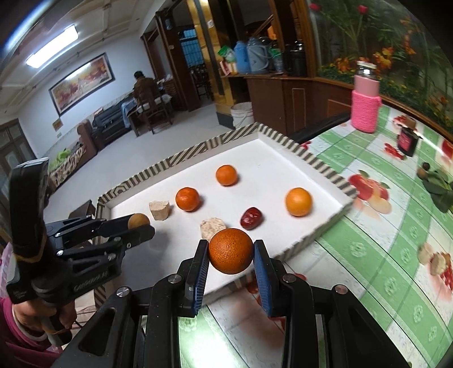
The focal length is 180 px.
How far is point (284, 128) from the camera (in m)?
1.39
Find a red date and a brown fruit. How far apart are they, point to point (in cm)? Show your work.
Red date: at (252, 217), depth ≈ 19.6 cm
Brown fruit: at (230, 249), depth ≈ 10.5 cm
Difference across the image ≈ 2.8 cm
Depth difference = 19.6 − 10.5 = 9.1 cm
Total distance = √(difference across the image² + depth difference²) = √(2.8² + 9.1²) = 9.5 cm
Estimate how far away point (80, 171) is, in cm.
290.5
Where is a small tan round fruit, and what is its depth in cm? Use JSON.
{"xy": [137, 220], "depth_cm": 17.6}
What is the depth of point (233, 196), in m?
0.24
